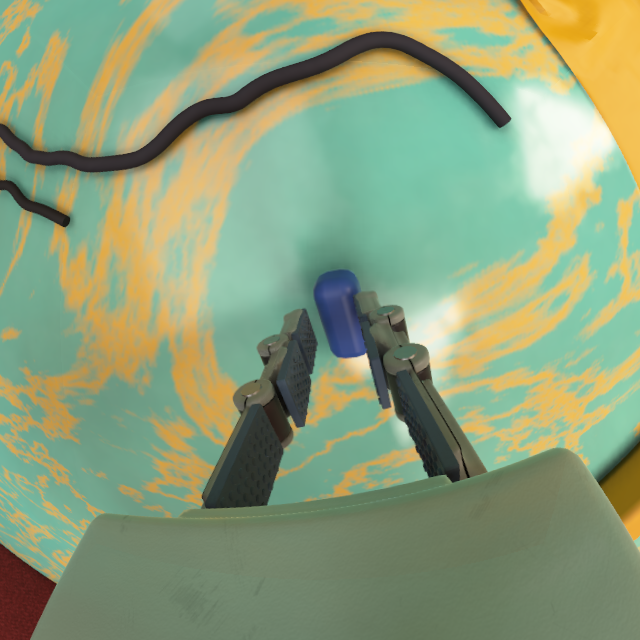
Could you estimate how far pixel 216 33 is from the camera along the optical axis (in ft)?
0.522

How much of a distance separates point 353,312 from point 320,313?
20 mm

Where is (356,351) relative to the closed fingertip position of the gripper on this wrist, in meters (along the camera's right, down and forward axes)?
(0.016, 0.012, 0.039)

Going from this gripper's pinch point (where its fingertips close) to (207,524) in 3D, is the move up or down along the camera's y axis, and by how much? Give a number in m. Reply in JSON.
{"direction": "down", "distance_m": 0.026}

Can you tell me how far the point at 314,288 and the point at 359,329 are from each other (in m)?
0.037

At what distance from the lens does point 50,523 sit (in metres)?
0.437

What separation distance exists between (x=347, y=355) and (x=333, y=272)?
0.180 feet

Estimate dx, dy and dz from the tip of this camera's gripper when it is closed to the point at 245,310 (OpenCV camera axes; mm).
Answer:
(-62, -15, 67)

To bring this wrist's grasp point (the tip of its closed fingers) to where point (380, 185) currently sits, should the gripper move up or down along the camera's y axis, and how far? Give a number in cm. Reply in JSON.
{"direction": "up", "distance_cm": 9.5}

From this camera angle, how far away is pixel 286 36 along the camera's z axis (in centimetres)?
16.1

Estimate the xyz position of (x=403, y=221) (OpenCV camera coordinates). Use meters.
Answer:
(0.055, -0.065, 0.208)

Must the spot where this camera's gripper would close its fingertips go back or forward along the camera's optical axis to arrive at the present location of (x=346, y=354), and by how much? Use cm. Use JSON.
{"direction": "forward", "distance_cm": 4.2}

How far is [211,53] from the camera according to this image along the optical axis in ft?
0.542

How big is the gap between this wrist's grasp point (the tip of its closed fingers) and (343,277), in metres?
0.039

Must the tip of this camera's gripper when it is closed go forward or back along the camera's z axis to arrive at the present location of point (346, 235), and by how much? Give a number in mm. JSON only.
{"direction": "forward", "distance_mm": 43}

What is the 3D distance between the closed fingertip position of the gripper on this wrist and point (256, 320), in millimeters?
88

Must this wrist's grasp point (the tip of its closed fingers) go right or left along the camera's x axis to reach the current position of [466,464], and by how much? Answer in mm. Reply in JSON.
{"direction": "right", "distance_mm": 26}

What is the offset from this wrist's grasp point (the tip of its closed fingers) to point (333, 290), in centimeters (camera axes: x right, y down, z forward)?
(0.0, -2.5, 1.8)

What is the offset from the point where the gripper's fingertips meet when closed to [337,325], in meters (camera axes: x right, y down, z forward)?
(0.003, -0.005, 0.029)

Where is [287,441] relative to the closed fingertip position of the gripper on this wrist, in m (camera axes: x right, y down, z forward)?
(-0.020, 0.038, -0.049)
